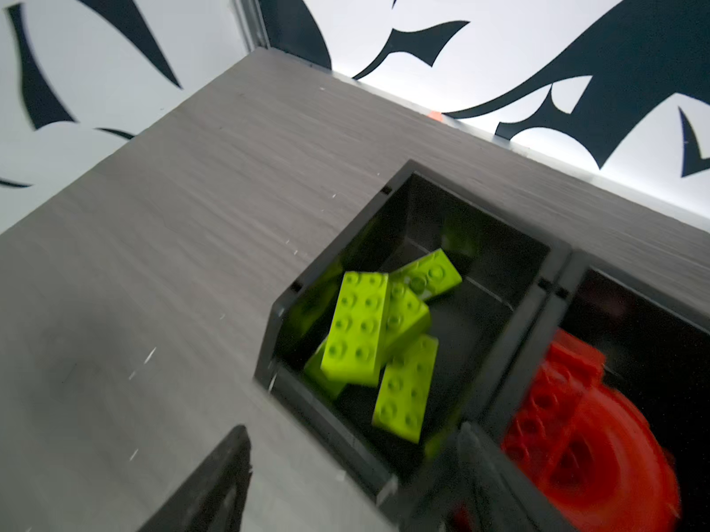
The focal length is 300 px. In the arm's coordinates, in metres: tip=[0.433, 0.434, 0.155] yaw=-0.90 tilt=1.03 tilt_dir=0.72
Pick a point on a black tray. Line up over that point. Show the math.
Black tray: at (421, 215)
Where the gripper would land: (368, 452)
Gap right in the picture ≈ 0.048 m
Gap up in the picture ≈ 0.156 m
Picture right, in the arm's axes = (cos(yaw), sin(yaw)) = (cos(-0.90), sin(-0.90)) = (0.622, -0.783)
Picture up, in the arm's axes = (-sin(yaw), cos(yaw)) = (0.783, 0.622)
Move = gap right × picture right + gap up × picture up = 0.048 × (0.622, -0.783) + 0.156 × (0.783, 0.622) = (0.152, 0.059) m
Target = tip + move = (0.433, 0.434) + (0.152, 0.059) = (0.585, 0.493) m
Length of the move = √(0.152² + 0.059²) = 0.163 m
Lined up already (within 0.02 m)? 0.163 ≥ 0.02, so no
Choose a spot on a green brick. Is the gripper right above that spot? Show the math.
Green brick: at (404, 392)
Where the gripper would land: (368, 452)
Gap right in the picture ≈ 0.024 m
Gap up in the picture ≈ 0.033 m
Picture right, in the arm's axes = (cos(yaw), sin(yaw)) = (cos(-0.90), sin(-0.90)) = (0.622, -0.783)
Picture up, in the arm's axes = (-sin(yaw), cos(yaw)) = (0.783, 0.622)
Move = gap right × picture right + gap up × picture up = 0.024 × (0.622, -0.783) + 0.033 × (0.783, 0.622) = (0.041, 0.002) m
Target = tip + move = (0.433, 0.434) + (0.041, 0.002) = (0.474, 0.436) m
Length of the move = √(0.041² + 0.002²) = 0.041 m
Lined up (within 0.02 m)? 0.041 ≥ 0.02, so no
